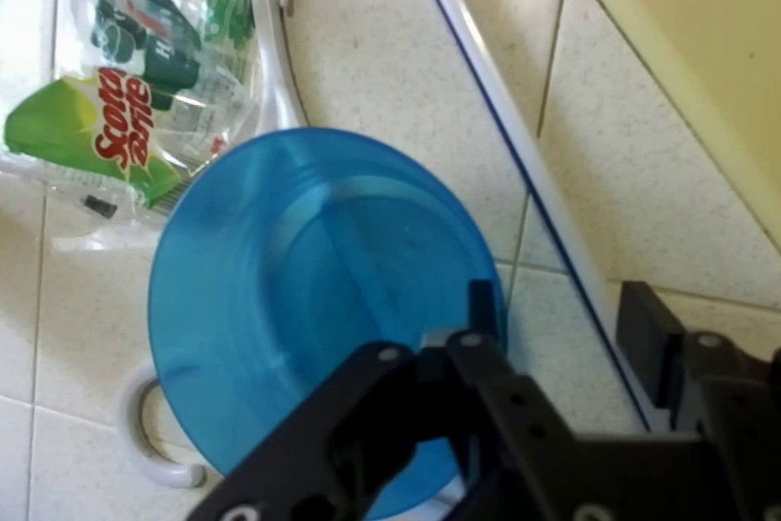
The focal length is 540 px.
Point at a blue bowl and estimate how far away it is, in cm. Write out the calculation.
Position in the image: (322, 250)
Edges: (152, 352), (452, 193)
Span in pixels = √((452 - 152)² + (352 - 193)²) = 340 px
Physical span ≈ 12.3 cm
Distance = focal length · physical span / span in pixels = 540 · 12.3 / 340 = 19.5 cm
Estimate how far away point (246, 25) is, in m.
0.212
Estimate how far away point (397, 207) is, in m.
0.196
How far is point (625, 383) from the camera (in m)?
0.198
